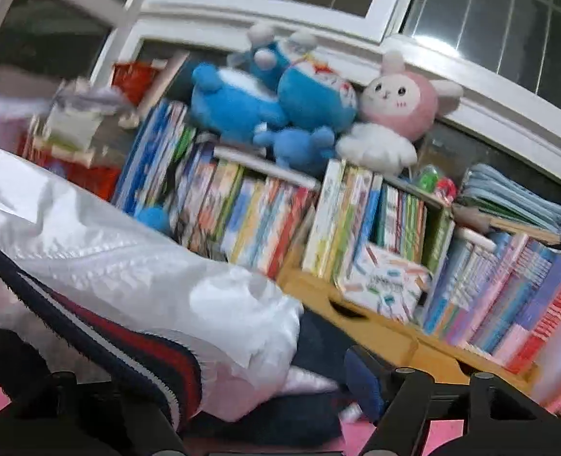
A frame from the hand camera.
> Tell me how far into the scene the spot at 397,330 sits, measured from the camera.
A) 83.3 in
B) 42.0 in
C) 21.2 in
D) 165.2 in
C
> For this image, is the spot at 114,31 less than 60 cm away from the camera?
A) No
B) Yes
A
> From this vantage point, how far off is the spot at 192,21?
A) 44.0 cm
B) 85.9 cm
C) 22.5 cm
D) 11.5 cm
B
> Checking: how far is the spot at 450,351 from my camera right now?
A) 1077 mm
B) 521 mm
B
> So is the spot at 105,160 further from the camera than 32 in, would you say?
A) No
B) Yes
A
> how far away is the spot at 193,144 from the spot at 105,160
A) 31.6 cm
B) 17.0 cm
B
